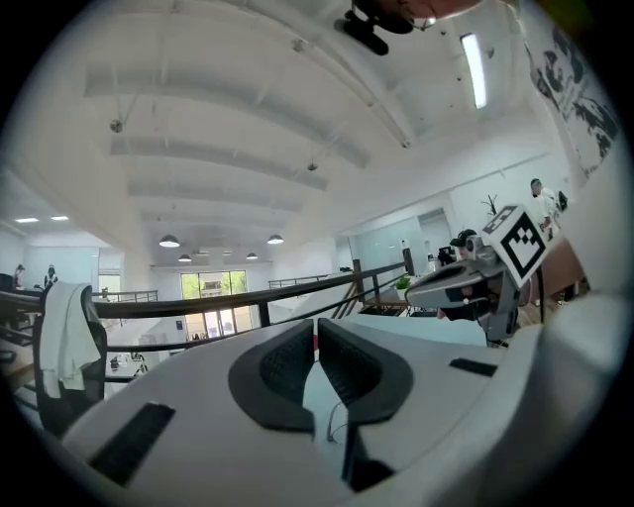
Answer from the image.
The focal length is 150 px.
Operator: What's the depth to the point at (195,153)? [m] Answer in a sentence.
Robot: The distance from the camera to the point at (195,153) is 2.35 m.
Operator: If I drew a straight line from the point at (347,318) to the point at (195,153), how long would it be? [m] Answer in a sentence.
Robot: Going straight from the point at (347,318) to the point at (195,153) covers 4.01 m.
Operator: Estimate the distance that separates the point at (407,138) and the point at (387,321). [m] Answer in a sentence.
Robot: Measured in 3D, the distance from the point at (407,138) to the point at (387,321) is 3.74 m.
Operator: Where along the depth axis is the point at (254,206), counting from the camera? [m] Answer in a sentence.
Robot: The camera sees the point at (254,206) at a depth of 4.76 m.
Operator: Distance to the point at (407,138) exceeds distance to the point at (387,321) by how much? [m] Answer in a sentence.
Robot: The camera's distance to the point at (407,138) is greater than its distance to the point at (387,321) by 1.77 m.
